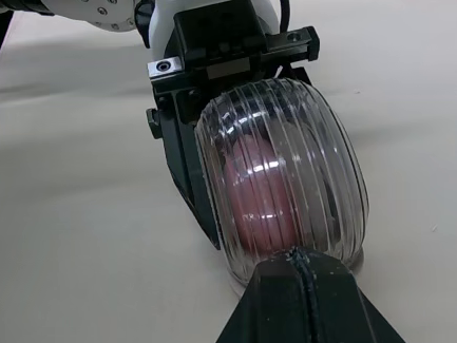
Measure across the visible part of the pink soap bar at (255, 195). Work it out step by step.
Actual span ≈ 1.6 cm
Edge pixels: (230, 201), (285, 188)
Apparent span = √((285 − 230)² + (201 − 188)²) = 57 px
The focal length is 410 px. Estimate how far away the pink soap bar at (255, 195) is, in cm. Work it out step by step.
Distance = focal length × actual span / apparent span = 410 × 1.6 / 57 = 11.5 cm
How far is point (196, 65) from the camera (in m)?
0.169
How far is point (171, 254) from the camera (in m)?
0.202
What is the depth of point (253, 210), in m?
0.118
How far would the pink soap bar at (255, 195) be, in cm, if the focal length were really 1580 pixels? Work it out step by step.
Distance = focal length × actual span / apparent span = 1580 × 1.6 / 57 = 44.4 cm
